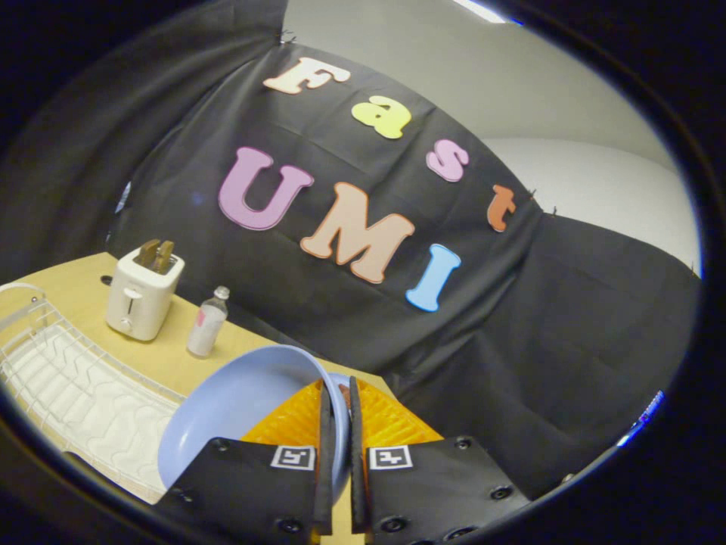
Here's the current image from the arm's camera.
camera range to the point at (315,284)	0.913 metres
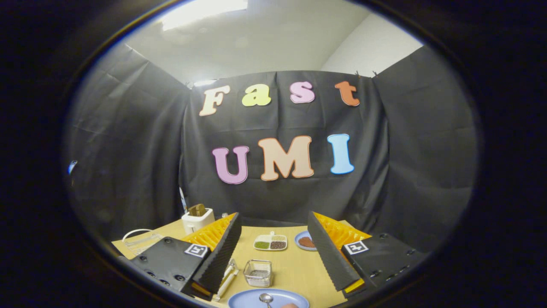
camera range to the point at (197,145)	1.088 metres
